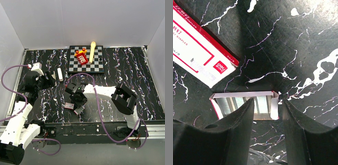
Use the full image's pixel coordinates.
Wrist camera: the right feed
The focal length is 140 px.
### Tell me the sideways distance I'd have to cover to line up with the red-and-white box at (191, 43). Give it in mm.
61 millimeters to the left to line up with the red-and-white box at (191, 43).

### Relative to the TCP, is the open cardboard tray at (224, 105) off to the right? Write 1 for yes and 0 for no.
0

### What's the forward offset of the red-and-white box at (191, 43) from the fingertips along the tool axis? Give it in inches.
The red-and-white box at (191, 43) is 0.5 inches ahead.

